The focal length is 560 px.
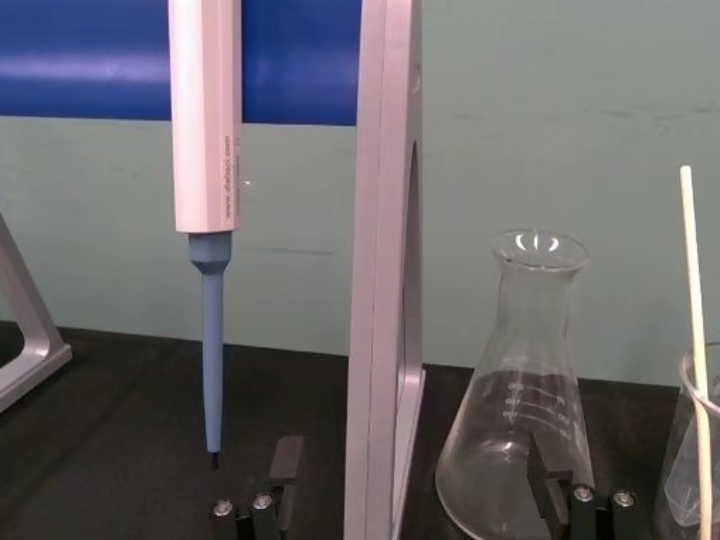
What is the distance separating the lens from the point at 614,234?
1.991 ft

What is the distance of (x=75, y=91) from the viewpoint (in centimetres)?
25.7

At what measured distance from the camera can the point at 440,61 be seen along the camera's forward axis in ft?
1.88

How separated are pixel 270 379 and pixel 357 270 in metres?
0.21

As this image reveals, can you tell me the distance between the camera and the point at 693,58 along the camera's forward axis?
51.9 cm

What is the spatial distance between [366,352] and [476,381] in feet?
0.21

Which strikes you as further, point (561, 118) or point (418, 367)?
point (561, 118)

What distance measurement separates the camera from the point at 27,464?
0.34 metres

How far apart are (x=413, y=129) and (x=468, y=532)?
7.86 inches

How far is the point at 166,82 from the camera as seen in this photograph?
0.813 feet

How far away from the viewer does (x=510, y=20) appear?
0.54 meters

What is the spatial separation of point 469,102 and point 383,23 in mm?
388

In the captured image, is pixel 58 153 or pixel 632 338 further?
pixel 58 153

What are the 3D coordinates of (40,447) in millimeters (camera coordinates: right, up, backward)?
(-199, -111, -357)

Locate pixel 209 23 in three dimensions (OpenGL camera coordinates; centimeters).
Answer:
(-5.7, 9.3, -21.0)

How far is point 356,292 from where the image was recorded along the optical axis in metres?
0.23

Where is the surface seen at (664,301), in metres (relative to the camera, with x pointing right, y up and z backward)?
(0.349, -0.036, -0.625)

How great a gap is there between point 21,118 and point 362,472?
2.319ft

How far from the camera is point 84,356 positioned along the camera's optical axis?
0.45m

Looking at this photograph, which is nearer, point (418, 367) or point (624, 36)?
point (418, 367)

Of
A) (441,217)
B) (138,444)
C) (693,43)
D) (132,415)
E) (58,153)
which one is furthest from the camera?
(58,153)

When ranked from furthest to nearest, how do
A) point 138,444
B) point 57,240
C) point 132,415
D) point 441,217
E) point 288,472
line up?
point 57,240
point 441,217
point 132,415
point 138,444
point 288,472

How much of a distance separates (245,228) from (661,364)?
539 mm
